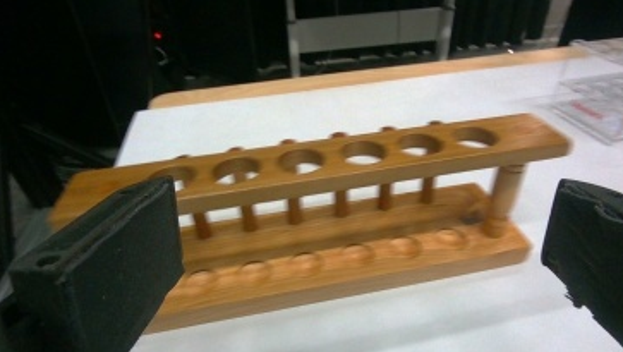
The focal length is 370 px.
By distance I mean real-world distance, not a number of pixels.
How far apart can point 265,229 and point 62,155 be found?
131.7 cm

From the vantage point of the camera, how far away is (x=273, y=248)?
9.06 inches

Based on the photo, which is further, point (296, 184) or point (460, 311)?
point (460, 311)

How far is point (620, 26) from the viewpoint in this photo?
3.964ft

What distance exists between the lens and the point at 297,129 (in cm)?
37.9

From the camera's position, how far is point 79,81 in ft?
4.020

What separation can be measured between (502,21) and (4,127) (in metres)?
2.553

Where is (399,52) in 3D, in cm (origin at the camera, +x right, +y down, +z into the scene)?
(54.3, -76.3, 228.6)

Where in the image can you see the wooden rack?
(340, 206)

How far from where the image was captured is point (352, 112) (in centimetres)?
40.6

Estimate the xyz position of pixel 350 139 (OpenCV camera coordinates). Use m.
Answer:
(0.021, -0.018, 0.192)

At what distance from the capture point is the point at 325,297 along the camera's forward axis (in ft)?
0.695

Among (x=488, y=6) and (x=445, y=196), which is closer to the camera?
(x=445, y=196)

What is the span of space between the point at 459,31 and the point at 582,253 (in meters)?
2.542

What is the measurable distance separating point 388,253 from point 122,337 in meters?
0.173

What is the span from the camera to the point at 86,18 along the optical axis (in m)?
1.192

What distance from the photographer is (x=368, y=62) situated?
2.232 meters

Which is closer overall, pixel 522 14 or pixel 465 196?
pixel 465 196
